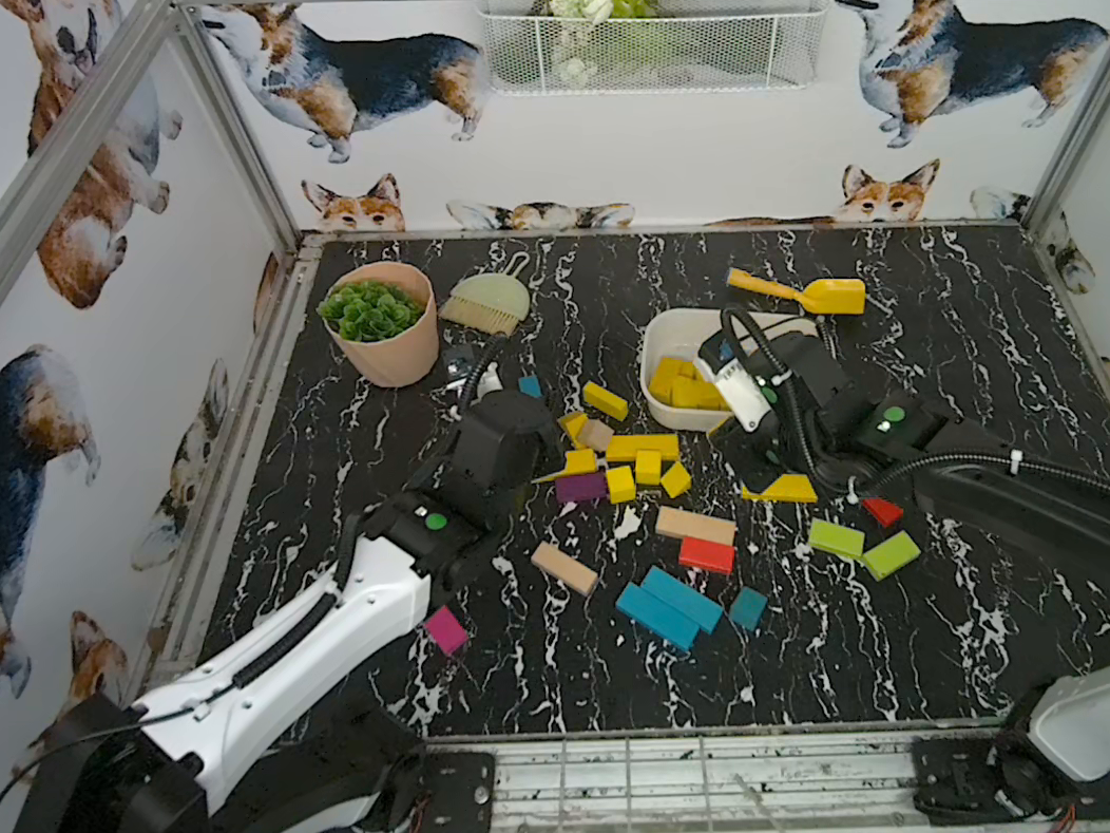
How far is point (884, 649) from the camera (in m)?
0.840
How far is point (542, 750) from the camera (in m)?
0.792
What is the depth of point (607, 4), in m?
0.830
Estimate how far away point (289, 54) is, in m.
1.029
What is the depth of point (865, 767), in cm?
77.6
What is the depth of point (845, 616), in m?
0.863
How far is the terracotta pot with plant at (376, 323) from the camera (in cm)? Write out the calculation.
Opposite edges: (376, 262), (376, 384)
Actual size ≈ 16.1 cm
Size in the image = 384 - 262 = 122 px
Focal length ≈ 790 px
Distance = focal length · actual size / size in the image = 790 · 16.1 / 122 = 104.3 cm
